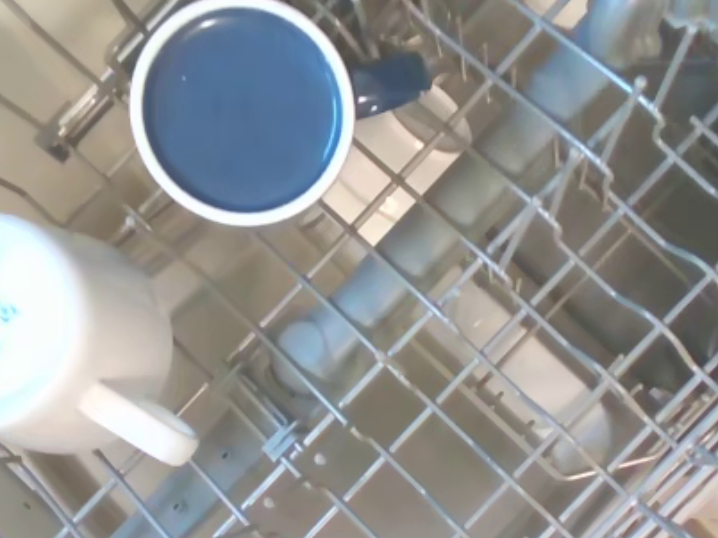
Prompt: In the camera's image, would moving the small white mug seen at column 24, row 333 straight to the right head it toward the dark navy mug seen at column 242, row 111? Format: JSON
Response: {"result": "yes"}

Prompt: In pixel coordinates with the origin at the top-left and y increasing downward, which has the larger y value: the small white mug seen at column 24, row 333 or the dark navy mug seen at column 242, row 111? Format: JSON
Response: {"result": "the small white mug"}

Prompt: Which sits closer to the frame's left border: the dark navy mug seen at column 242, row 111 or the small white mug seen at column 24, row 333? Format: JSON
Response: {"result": "the small white mug"}

